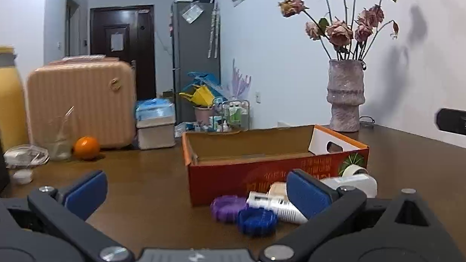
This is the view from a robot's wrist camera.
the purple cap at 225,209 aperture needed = 4.7 cm
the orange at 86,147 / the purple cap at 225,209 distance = 40.6 cm
